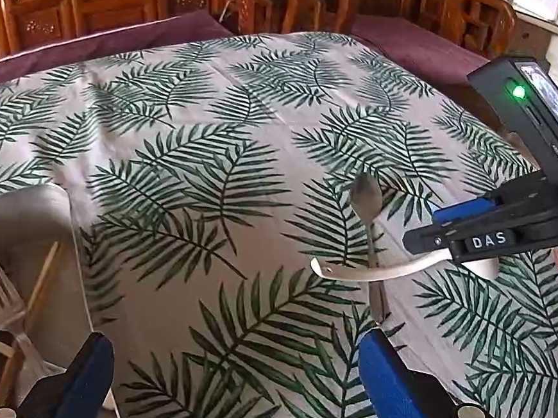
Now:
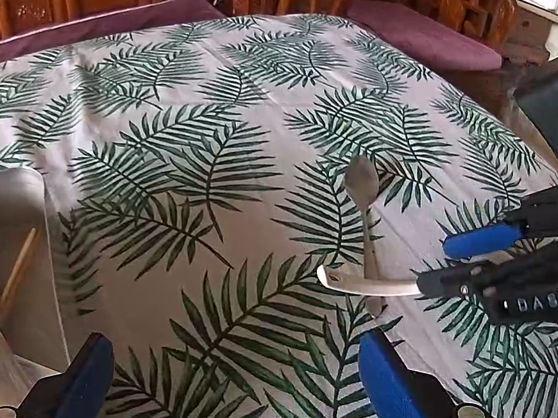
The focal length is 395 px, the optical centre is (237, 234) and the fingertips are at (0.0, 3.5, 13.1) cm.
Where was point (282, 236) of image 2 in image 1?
[292, 249]
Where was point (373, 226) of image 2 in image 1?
[377, 239]
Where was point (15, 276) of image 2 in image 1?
[39, 287]
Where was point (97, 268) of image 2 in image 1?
[118, 279]
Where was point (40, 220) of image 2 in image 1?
[64, 235]
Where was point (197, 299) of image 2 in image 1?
[214, 308]
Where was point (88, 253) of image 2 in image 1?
[109, 266]
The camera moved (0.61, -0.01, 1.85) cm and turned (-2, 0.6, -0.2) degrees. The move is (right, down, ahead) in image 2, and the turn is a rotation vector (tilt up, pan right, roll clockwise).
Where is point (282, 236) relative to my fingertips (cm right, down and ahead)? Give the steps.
In image 1: (292, 249)
Lens distortion: small
Without the rotation = (292, 249) rotated by (2, -0.6, 0.2) degrees = (288, 235)
Disparity in x = 288 - 282 = 6 px, too small to triangulate
Estimated depth: about 27.0 cm
Right of the camera = (x - centre x) * depth / focal length = (282 - 237) * 27.0 / 395 = 3.1 cm
Down from the camera = (y - centre y) * depth / focal length = (236 - 234) * 27.0 / 395 = 0.1 cm
Offset = (right, down, depth) - fingertips = (3.1, 0.1, 27.0) - (0.0, 3.5, 13.1) = (3.1, -3.4, 13.9) cm
Between the fingers? no
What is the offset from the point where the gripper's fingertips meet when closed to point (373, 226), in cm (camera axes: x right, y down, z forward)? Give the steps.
In image 1: (377, 239)
Lens distortion: small
Without the rotation = (377, 239) rotated by (2, -0.6, 0.2) degrees = (372, 226)
Disparity in x = 372 - 373 = -1 px, too small to triangulate
Estimated depth: about 28.0 cm
Right of the camera: about 10.1 cm
Down from the camera: about -0.6 cm
Offset = (right, down, depth) - fingertips = (10.1, -0.6, 28.0) - (0.0, 3.5, 13.1) = (10.1, -4.1, 14.9) cm
Between the fingers? no
